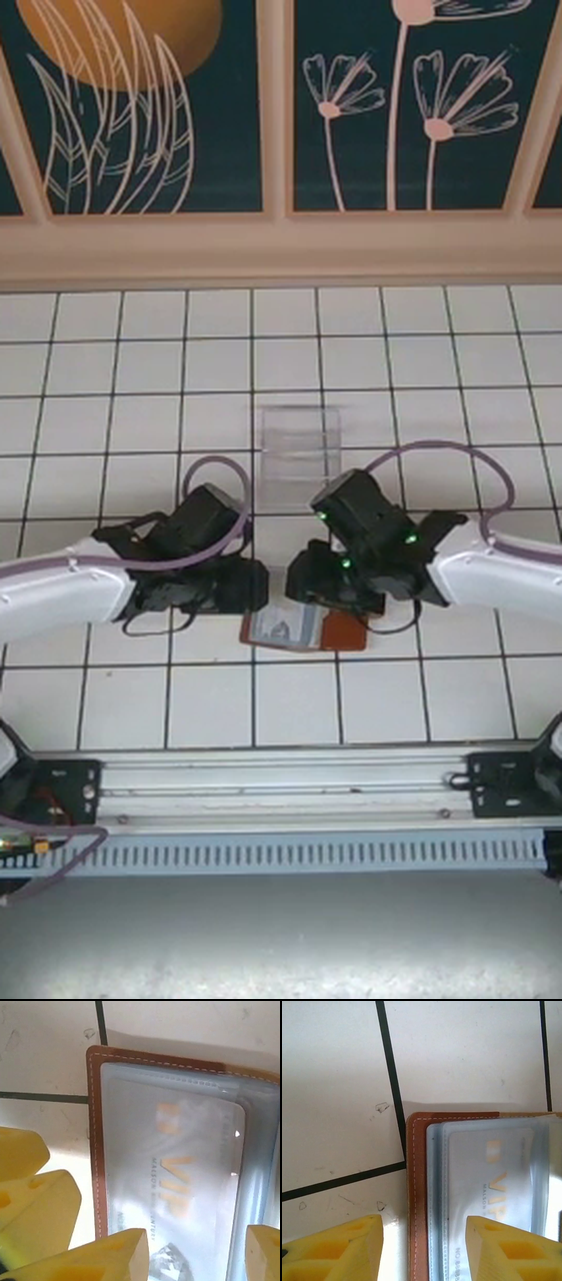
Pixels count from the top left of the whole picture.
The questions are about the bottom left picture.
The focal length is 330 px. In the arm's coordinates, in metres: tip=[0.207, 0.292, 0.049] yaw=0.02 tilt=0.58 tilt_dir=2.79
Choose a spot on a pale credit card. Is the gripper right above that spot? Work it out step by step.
Pale credit card: pixel (189, 1160)
Spot straight below the gripper: (236, 1204)
Error right in the picture ≈ -0.018 m
Error up in the picture ≈ 0.013 m
Picture right, in the arm's axes = (cos(yaw), sin(yaw)) = (cos(0.02), sin(0.02)) = (1.000, 0.020)
Picture up, in the arm's axes = (-sin(yaw), cos(yaw)) = (-0.020, 1.000)
Move = error right × picture right + error up × picture up = -0.018 × (1.000, 0.020) + 0.013 × (-0.020, 1.000) = (-0.018, 0.013) m
New position = tip + move = (0.207, 0.292) + (-0.018, 0.013) = (0.189, 0.305) m
Distance to move = √((-0.018)² + 0.013²) = 0.022 m
Lined up (within 0.02 m)? 0.022 ≥ 0.02, so no
